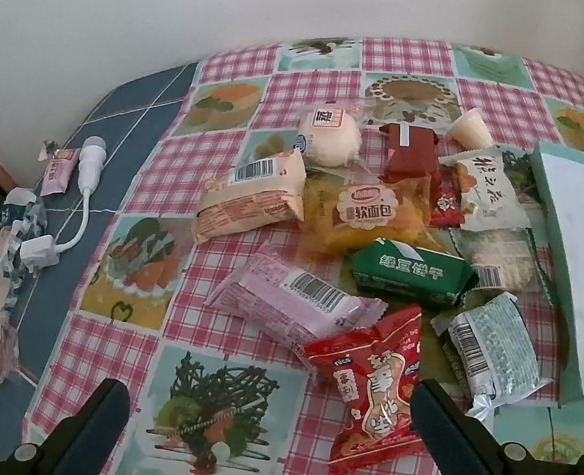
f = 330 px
From the viewpoint of this photo, pixel x=164, y=95 is 20 in away.
Between pixel x=204, y=249 and pixel x=527, y=415, the lens is nearest to pixel x=527, y=415.
Along the camera's viewing axis, pixel x=240, y=453 is 7 in out.
